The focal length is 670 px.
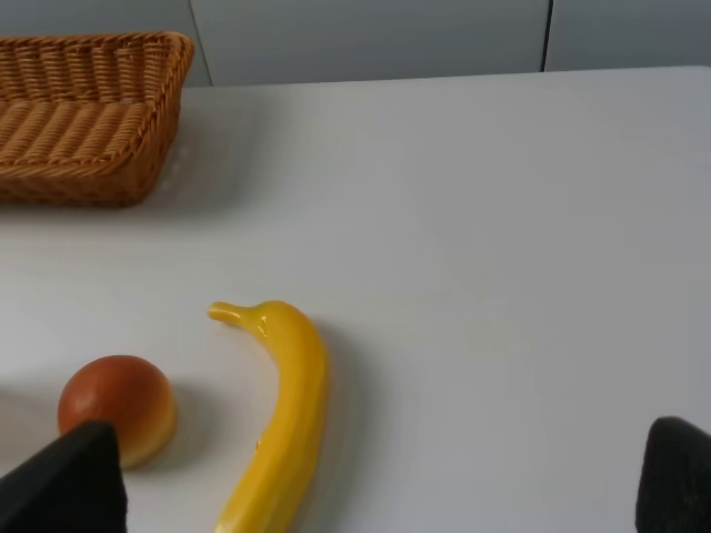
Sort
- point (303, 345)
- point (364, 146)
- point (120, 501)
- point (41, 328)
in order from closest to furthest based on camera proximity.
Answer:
point (120, 501) < point (303, 345) < point (41, 328) < point (364, 146)

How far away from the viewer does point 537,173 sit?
56.2cm

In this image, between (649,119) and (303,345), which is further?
(649,119)

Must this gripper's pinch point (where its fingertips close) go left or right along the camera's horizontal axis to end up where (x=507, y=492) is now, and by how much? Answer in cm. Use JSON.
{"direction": "right", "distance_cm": 8.1}

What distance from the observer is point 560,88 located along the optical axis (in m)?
0.641

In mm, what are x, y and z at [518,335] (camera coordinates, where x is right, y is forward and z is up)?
(107, 454, -46)

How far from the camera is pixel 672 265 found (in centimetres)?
48.8

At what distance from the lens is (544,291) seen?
478mm

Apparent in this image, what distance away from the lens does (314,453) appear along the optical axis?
0.391m

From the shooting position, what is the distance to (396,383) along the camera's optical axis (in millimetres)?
434

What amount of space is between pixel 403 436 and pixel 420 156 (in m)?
0.267

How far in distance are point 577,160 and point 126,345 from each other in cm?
38.5

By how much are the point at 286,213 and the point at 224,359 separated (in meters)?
0.143

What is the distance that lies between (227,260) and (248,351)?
8.8 cm

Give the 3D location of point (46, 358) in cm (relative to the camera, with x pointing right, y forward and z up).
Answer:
(-21.2, 46.4, -6.1)

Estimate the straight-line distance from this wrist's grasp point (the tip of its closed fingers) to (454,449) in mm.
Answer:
298

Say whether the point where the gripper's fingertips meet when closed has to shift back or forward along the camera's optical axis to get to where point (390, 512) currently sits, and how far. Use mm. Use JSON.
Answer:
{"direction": "forward", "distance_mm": 259}

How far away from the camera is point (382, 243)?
51.8cm

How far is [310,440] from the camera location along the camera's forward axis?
388 millimetres

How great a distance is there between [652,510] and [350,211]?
17.37 inches

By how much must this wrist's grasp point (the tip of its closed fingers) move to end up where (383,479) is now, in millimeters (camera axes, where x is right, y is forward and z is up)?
(12, 272, -92)

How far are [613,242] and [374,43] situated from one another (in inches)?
16.19

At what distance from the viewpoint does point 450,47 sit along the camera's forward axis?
0.785 metres

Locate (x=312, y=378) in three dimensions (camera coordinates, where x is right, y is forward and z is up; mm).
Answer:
(-27, 411, -67)

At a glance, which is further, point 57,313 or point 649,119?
point 649,119

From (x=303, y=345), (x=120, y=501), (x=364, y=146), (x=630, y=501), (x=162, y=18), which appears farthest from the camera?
(x=162, y=18)

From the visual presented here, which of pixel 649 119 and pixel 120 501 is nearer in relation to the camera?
pixel 120 501
